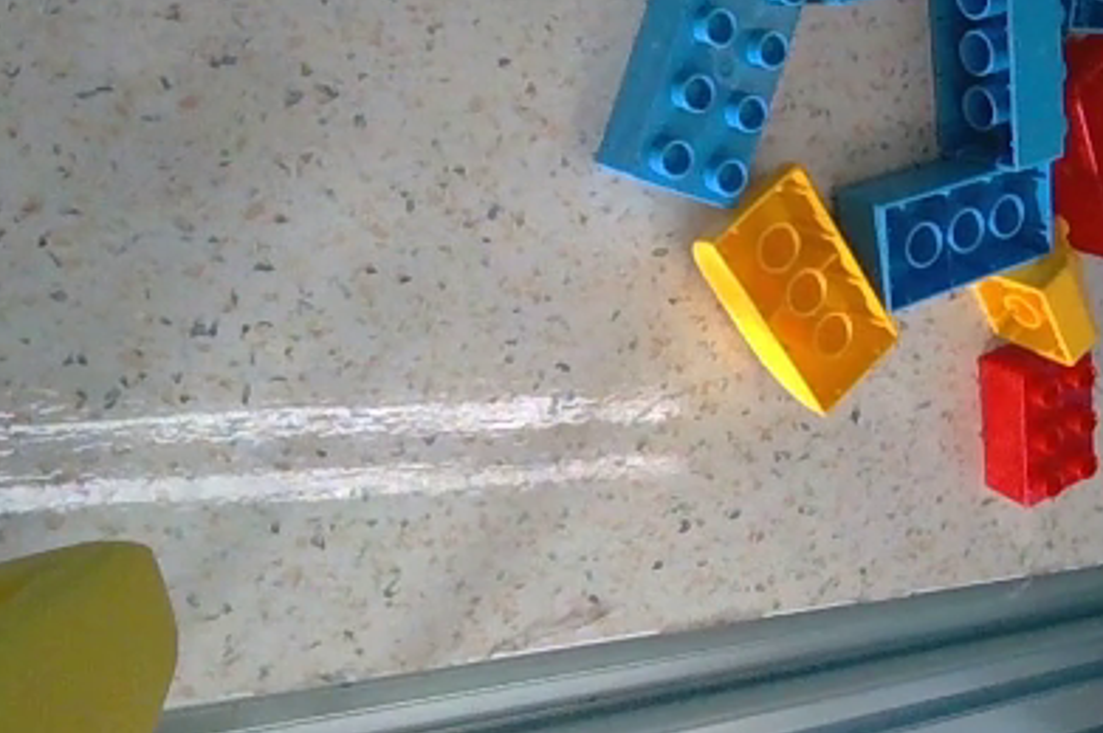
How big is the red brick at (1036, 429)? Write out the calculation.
Actual size ~ 4.9 cm
Edges: (1036, 353), (1036, 503)
Apparent size = 503 - 353 = 150 px
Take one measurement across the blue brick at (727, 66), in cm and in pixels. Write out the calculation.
Actual size ~ 3.6 cm
Edges: (637, 37), (777, 82)
Apparent size = sqrt((777 - 637)**2 + (82 - 37)**2) = 147 px
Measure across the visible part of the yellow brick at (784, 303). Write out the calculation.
Actual size ~ 3.6 cm
Edges: (740, 331), (855, 259)
Apparent size = sqrt((855 - 740)**2 + (331 - 259)**2) = 136 px
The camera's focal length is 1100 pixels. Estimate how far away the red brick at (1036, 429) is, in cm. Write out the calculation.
Distance = focal length * actual size / apparent size = 1100 * 4.9 / 150 = 35.9 cm
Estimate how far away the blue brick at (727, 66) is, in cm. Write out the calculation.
Distance = focal length * actual size / apparent size = 1100 * 3.6 / 147 = 26.9 cm
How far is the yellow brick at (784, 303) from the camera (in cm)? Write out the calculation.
Distance = focal length * actual size / apparent size = 1100 * 3.6 / 136 = 29.1 cm
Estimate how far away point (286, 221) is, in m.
0.235
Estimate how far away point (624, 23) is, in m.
0.268
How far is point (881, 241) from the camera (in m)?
0.292
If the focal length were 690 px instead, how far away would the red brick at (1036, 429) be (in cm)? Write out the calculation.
Distance = focal length * actual size / apparent size = 690 * 4.9 / 150 = 22.5 cm
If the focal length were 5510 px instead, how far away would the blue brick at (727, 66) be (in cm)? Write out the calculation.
Distance = focal length * actual size / apparent size = 5510 * 3.6 / 147 = 134.9 cm
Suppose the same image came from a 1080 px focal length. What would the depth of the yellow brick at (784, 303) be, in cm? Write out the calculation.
Distance = focal length * actual size / apparent size = 1080 * 3.6 / 136 = 28.6 cm
